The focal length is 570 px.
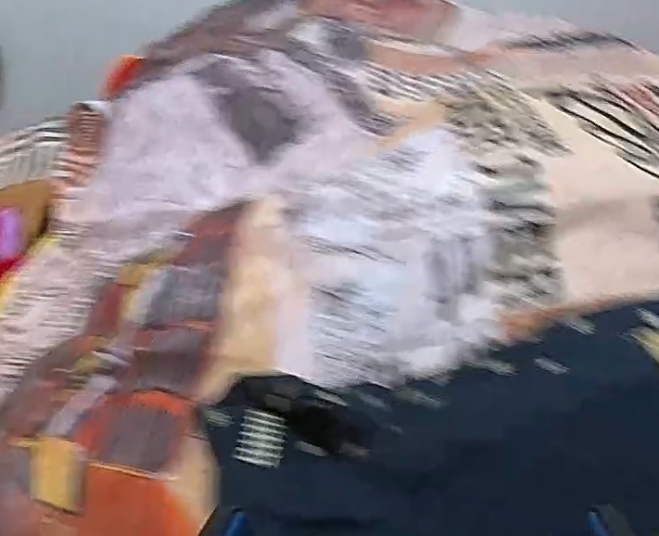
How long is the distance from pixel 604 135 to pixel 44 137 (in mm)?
836

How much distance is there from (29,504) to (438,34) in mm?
628

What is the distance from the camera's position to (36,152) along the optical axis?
0.832m

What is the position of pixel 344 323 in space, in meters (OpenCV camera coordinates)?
(0.009, 0.035, 0.363)

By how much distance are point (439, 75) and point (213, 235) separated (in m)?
0.337

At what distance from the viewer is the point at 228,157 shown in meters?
0.516

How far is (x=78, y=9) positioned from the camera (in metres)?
1.300

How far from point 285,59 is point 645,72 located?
16.01 inches

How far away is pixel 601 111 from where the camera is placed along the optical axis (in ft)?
1.487

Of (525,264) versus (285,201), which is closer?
(525,264)

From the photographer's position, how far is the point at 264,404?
0.306 metres

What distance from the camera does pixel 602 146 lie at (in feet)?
1.279

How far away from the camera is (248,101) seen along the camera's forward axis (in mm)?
556

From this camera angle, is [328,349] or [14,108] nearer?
[328,349]

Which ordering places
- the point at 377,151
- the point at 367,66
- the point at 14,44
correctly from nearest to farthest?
the point at 377,151
the point at 367,66
the point at 14,44

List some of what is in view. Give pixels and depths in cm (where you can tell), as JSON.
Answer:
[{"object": "printed bedspread", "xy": [378, 218], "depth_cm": 38.0}, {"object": "dark navy garment", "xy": [563, 440]}]

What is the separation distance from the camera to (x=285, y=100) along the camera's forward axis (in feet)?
1.822

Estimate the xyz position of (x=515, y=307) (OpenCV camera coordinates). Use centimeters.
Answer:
(11.4, 2.3, 33.6)
